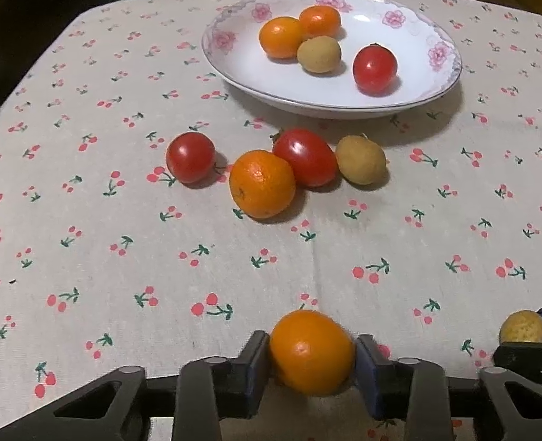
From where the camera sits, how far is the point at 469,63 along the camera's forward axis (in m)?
0.30

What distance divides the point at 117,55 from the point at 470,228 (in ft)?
1.05

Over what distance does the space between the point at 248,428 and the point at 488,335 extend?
12.5 cm

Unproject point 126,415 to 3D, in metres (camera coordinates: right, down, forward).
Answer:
(-0.033, 0.041, 0.074)

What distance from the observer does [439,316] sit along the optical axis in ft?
0.58

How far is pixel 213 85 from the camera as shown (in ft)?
0.92

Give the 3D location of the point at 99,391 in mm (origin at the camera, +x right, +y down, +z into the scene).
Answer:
(-46, 43, 88)

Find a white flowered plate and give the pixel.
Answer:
[232,71]

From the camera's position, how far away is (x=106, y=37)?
34.4 cm

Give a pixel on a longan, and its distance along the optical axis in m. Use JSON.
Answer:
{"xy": [360, 160], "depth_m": 0.209}

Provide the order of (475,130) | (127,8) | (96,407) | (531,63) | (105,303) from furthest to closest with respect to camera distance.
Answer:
1. (127,8)
2. (531,63)
3. (475,130)
4. (105,303)
5. (96,407)

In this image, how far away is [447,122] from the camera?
25.5 centimetres

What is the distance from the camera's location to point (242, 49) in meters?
0.29

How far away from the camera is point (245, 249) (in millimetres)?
203

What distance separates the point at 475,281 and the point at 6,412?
258mm

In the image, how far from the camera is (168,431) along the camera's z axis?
148 millimetres

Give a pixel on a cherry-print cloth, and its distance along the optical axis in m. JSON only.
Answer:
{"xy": [421, 240], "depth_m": 0.203}

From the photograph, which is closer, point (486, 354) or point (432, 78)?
point (486, 354)

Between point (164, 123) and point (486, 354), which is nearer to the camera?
point (486, 354)

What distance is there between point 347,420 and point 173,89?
249 mm
